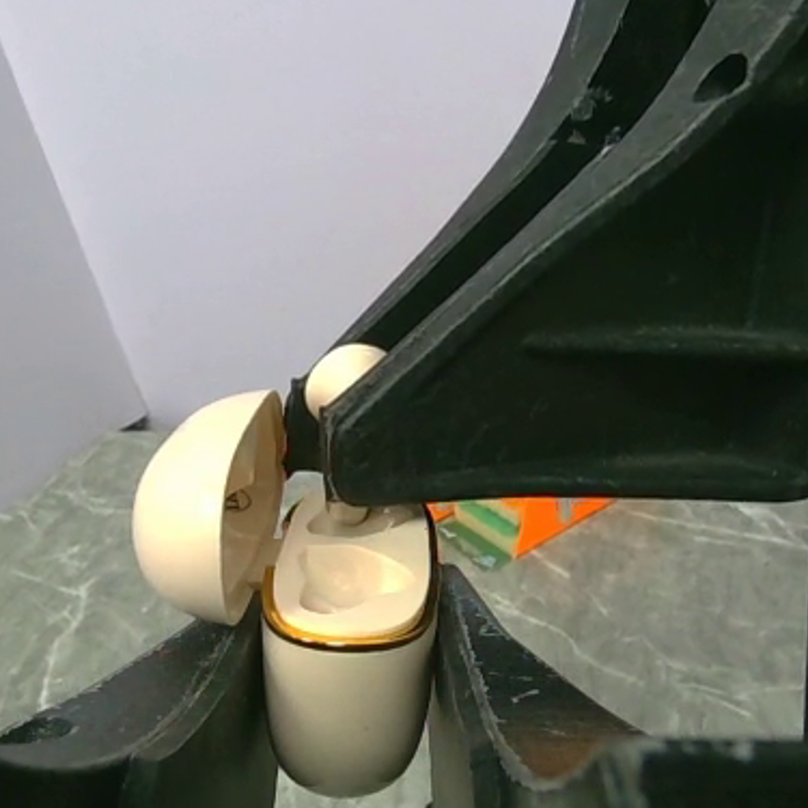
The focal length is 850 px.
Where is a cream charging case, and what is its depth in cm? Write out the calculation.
Position in the image: (347, 589)
Opposite edges: (195, 416), (421, 731)
Size in the image = sqrt((421 - 195)^2 + (731 - 416)^2) = 388 px
Real size ≈ 5.1 cm
Depth = focal length * real size / size in the image = 850 * 5.1 / 388 = 11.2 cm
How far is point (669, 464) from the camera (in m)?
0.139
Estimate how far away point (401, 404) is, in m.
0.122
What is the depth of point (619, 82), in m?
0.148
